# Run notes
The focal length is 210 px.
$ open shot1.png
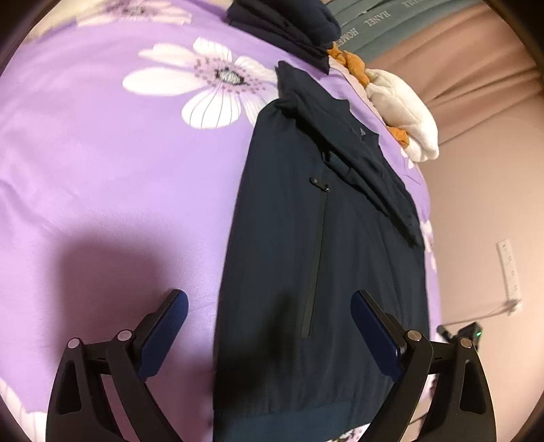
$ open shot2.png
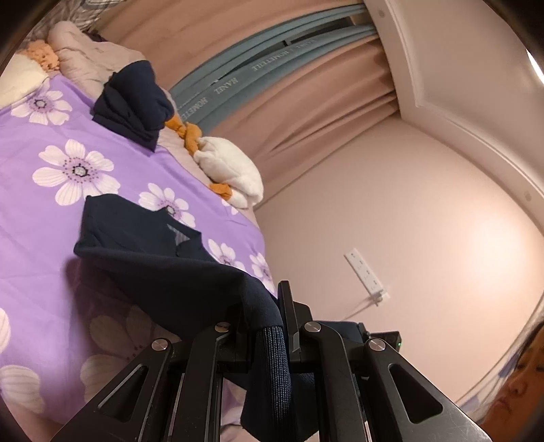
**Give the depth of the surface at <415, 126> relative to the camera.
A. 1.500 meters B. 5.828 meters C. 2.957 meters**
A

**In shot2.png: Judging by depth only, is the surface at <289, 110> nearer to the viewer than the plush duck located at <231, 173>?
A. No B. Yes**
A

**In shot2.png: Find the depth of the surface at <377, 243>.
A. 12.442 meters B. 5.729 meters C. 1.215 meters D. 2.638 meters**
C

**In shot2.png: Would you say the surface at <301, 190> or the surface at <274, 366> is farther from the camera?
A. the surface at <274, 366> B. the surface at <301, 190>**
B

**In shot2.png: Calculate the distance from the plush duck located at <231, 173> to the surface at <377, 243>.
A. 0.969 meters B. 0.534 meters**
A

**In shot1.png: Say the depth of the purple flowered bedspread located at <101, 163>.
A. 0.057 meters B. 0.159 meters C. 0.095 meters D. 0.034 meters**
C

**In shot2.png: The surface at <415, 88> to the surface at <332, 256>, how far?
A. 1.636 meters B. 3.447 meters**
A

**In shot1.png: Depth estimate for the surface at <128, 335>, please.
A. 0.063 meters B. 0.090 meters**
A

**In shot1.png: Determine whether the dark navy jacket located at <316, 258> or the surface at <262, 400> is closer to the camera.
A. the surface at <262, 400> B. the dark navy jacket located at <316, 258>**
A

